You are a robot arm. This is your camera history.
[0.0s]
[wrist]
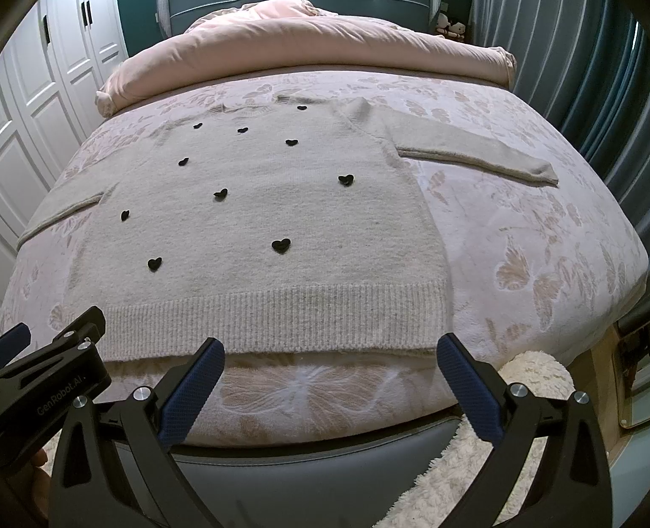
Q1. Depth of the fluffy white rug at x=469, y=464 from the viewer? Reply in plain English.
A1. I'd say 15.8 centimetres.

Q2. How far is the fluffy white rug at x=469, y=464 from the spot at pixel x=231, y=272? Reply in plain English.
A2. Straight line: 30.2 centimetres.

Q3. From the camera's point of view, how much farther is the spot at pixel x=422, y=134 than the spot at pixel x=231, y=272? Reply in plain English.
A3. My estimate is 17.4 centimetres.

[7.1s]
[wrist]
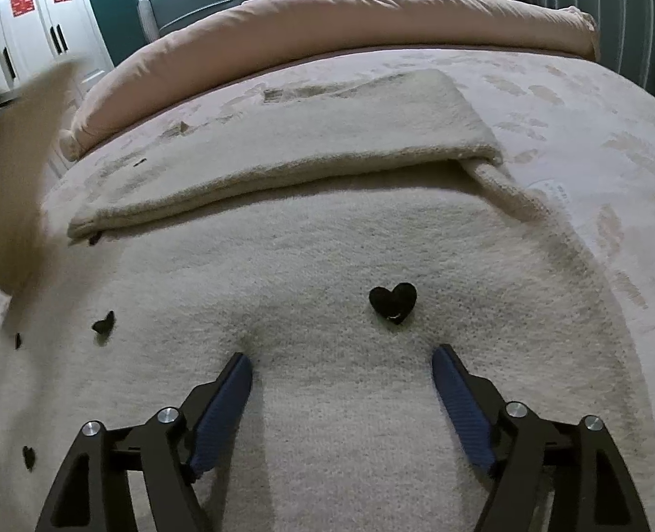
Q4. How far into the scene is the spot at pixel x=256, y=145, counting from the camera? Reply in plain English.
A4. Depth: 21.7 centimetres.

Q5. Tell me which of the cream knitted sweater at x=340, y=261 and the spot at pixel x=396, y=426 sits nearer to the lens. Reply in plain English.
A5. Pretty sure it's the spot at pixel x=396, y=426.

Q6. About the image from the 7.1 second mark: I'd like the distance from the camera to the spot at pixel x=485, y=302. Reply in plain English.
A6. That's 9.4 centimetres.

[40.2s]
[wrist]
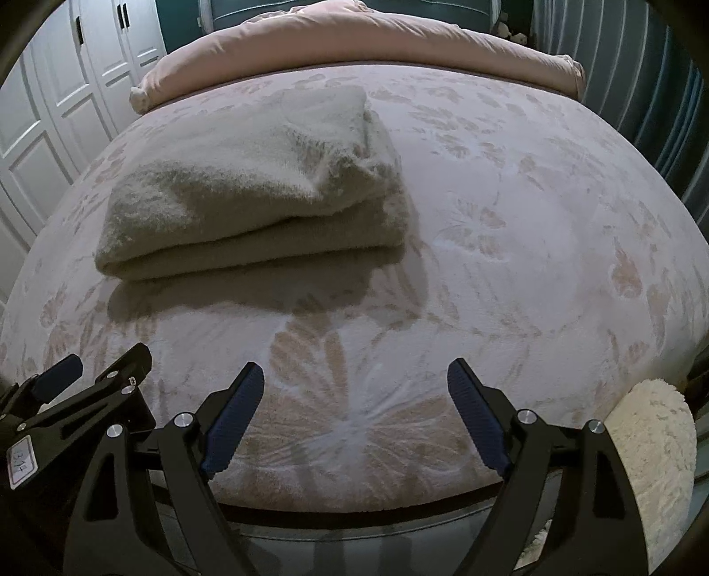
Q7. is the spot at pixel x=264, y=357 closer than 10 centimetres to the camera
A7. no

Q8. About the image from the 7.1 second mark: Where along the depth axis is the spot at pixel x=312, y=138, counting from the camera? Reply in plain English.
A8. Close to 20.1 centimetres.

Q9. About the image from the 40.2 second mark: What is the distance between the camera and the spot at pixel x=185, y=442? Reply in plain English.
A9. Around 6.0 centimetres.

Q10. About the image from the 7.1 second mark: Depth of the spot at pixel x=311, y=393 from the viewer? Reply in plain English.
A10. The spot at pixel x=311, y=393 sits about 9.0 centimetres away.

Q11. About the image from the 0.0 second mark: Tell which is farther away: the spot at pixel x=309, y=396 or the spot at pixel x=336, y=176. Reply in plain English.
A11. The spot at pixel x=336, y=176 is further away.

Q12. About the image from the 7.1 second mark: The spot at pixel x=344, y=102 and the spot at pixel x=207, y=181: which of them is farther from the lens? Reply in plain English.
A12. The spot at pixel x=344, y=102 is further away.

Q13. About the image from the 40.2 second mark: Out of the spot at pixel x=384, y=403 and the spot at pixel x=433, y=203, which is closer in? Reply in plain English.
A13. the spot at pixel x=384, y=403

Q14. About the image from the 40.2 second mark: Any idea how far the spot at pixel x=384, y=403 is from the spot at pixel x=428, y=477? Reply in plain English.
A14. Around 4.9 centimetres, point to point.

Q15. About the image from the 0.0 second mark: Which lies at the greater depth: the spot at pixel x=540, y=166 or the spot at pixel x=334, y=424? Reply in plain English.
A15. The spot at pixel x=540, y=166 is further away.

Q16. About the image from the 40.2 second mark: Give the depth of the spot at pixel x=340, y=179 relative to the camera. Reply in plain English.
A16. Roughly 13.5 centimetres.

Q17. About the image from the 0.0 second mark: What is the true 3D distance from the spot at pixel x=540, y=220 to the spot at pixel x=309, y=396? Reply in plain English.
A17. I get 43.0 centimetres.

